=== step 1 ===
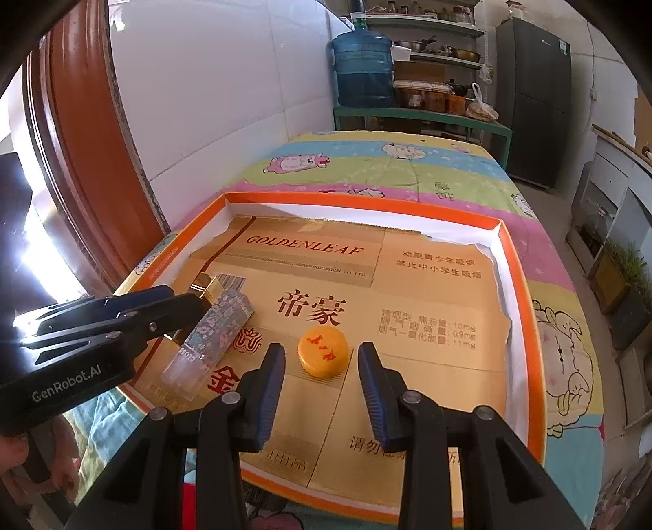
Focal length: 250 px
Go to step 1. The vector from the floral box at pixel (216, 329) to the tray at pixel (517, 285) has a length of 8.2 inches.
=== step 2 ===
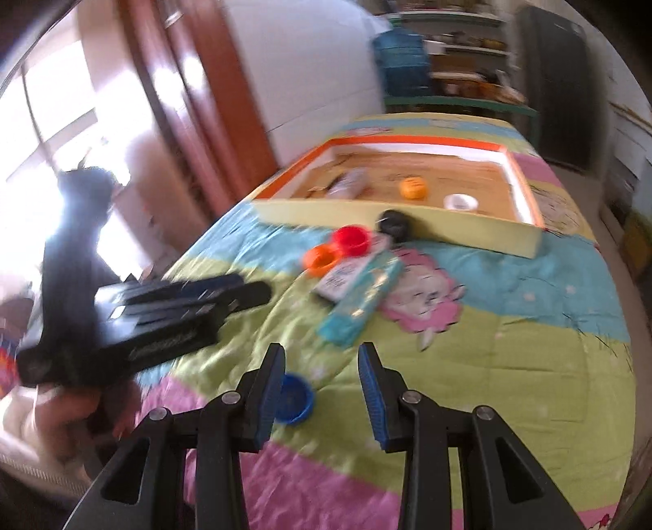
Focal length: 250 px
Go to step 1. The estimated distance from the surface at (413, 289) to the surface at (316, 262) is 3.1 inches.
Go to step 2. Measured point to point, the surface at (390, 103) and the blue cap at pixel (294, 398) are 53.1 inches apart.
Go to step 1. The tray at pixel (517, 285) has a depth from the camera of 5.5 inches.
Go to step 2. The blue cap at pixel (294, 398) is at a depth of 5.3 inches.
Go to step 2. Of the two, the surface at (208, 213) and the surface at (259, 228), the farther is the surface at (208, 213).
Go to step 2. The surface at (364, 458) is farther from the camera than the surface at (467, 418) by 1.5 inches.
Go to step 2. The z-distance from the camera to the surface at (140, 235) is 47.2 inches.
